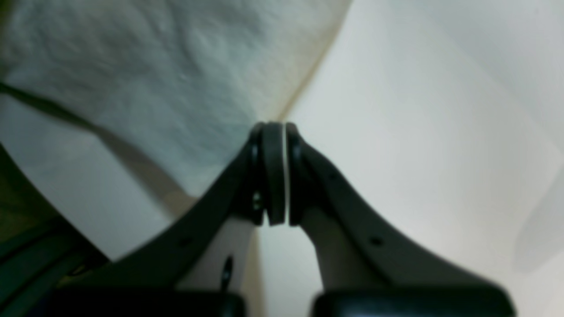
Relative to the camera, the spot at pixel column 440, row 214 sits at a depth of 23 centimetres.
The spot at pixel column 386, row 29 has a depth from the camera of 20 centimetres.
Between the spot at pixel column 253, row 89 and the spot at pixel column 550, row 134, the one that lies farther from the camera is the spot at pixel column 550, row 134.
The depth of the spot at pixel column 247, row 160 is 9 centimetres.
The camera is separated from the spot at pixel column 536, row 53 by 25 centimetres.
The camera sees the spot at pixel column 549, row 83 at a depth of 25 centimetres.
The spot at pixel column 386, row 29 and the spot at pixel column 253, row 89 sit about 13 centimetres from each other.
